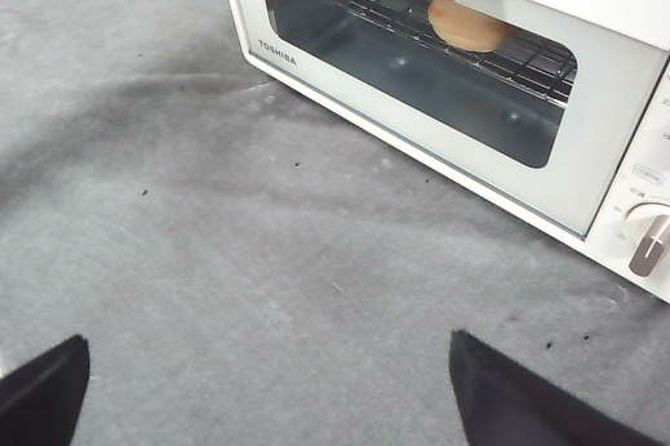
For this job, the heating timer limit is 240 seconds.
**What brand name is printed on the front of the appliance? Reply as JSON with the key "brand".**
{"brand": "TOSHIBA"}

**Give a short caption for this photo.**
Toaster oven on a grey surface

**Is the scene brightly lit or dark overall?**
Brightly lit

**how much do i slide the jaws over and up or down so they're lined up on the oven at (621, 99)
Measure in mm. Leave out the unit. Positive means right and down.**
156, -25

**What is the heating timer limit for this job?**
The heating timer limit is 240 seconds.

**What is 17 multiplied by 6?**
102

